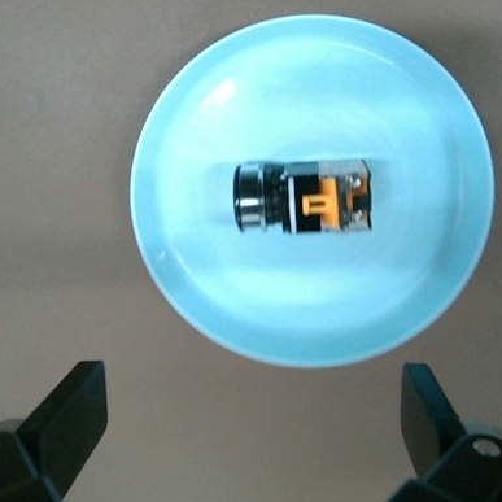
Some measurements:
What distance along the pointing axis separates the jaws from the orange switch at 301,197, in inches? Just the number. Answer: 3.1
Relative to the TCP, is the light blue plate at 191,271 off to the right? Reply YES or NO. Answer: NO
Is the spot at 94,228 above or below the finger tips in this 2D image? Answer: above
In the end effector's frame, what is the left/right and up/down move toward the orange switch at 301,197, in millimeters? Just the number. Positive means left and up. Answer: (-18, 57)
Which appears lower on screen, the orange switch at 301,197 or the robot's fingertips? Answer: the robot's fingertips
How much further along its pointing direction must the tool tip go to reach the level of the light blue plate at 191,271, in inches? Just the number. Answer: 4.5
